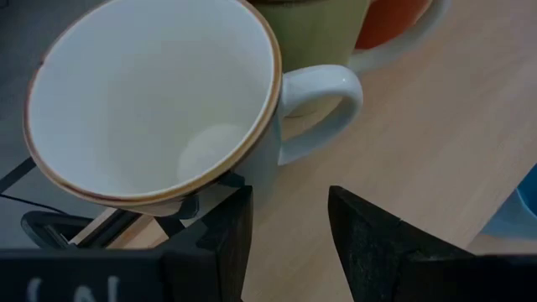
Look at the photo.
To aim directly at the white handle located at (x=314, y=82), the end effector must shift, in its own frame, up.
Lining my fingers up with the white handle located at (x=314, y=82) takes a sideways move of 0.6 centimeters to the right.
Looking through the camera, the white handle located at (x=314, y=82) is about 9.9 centimeters away.
